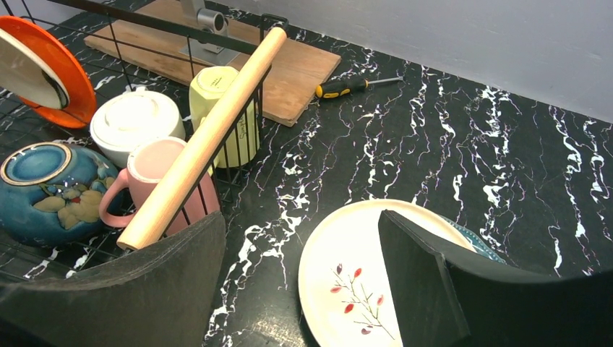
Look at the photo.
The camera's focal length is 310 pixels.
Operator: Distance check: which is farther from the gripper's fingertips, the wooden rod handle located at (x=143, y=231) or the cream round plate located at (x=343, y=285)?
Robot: the cream round plate
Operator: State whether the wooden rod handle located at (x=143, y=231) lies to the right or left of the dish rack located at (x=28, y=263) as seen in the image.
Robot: right
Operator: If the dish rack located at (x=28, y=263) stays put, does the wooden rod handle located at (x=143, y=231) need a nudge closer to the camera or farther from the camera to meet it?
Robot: farther
